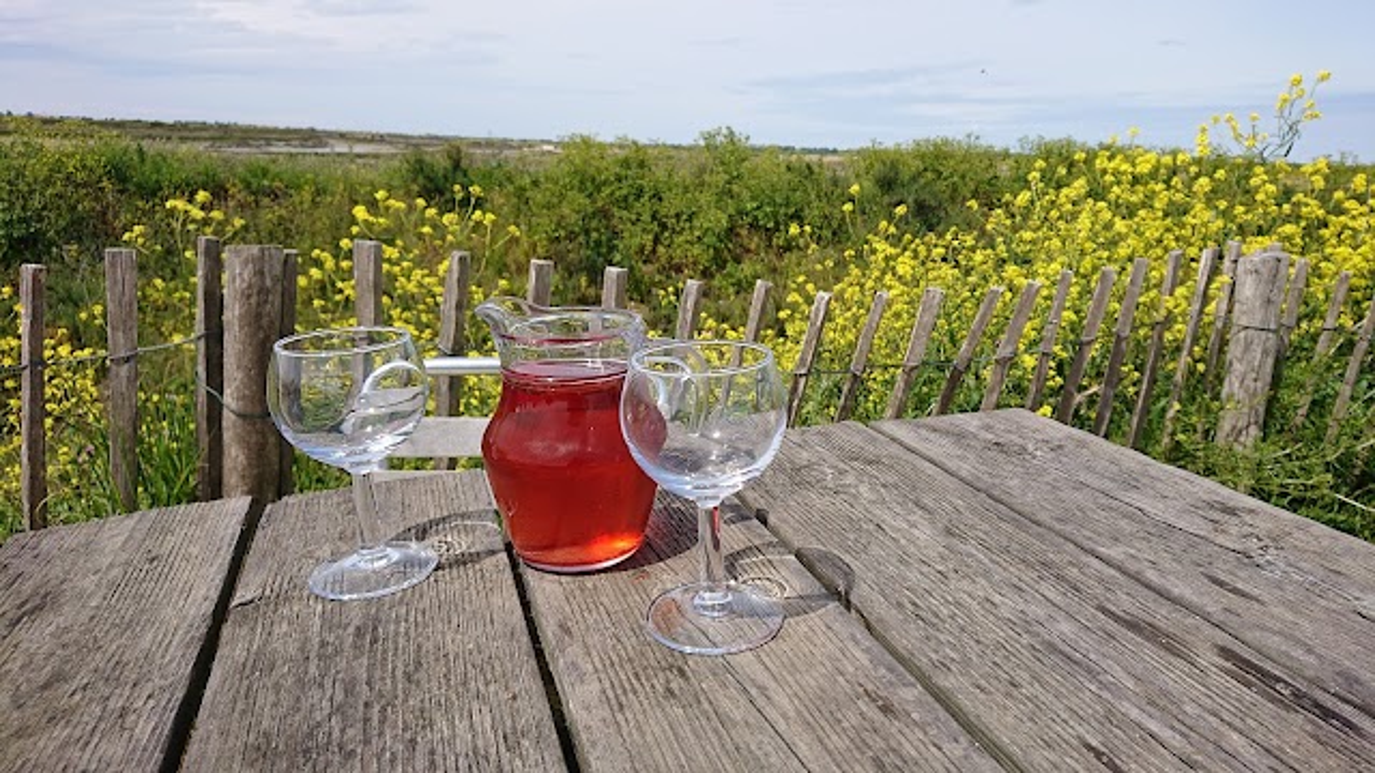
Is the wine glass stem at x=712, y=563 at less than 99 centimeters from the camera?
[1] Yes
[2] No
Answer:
1
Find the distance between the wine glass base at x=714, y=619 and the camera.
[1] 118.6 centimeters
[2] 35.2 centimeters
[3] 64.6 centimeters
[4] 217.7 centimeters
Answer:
3
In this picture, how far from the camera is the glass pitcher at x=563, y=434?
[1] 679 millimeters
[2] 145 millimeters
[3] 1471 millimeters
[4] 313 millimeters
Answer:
1
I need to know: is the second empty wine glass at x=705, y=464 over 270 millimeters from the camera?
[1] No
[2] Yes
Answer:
2
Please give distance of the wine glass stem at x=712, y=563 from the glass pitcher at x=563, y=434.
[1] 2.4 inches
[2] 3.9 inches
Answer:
2
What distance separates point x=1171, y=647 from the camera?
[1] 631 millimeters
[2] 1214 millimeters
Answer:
1
